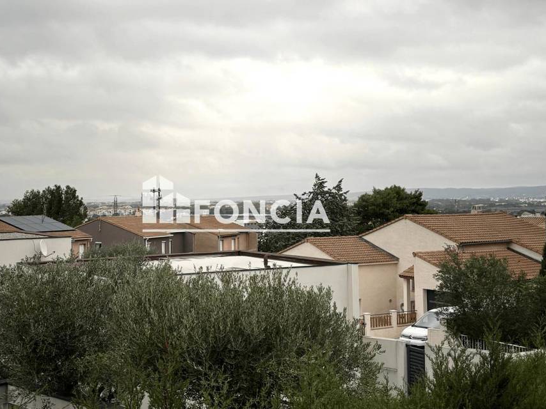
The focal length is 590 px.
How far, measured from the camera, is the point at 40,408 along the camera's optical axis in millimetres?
12501

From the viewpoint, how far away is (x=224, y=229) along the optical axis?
60029 millimetres

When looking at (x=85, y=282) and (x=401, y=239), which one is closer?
(x=85, y=282)

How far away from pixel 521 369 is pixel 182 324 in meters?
5.37

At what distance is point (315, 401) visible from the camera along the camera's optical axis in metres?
7.65

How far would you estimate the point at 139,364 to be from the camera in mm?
9822

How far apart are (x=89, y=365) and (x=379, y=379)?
1018 centimetres

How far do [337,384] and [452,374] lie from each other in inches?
65.4

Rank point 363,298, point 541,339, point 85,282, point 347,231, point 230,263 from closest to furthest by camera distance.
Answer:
point 85,282 → point 541,339 → point 230,263 → point 363,298 → point 347,231

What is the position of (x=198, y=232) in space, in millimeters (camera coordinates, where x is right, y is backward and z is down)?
(-7063, -56162, 2712)

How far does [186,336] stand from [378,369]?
447 centimetres

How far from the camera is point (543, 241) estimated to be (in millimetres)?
32842

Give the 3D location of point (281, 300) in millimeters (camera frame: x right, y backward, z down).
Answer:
(151, -11095, 1782)

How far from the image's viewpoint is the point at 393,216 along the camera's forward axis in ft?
204

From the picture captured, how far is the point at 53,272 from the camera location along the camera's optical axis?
1360 centimetres

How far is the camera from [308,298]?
38.3 feet

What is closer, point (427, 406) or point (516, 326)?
point (427, 406)

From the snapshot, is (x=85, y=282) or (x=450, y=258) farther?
(x=450, y=258)

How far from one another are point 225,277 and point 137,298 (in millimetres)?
1893

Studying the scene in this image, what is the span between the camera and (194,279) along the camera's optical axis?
1212 cm

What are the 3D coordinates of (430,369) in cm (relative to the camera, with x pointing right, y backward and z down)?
(458, -1766, 481)

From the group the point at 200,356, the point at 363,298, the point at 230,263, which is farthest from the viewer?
the point at 363,298

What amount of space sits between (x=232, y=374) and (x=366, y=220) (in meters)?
54.0
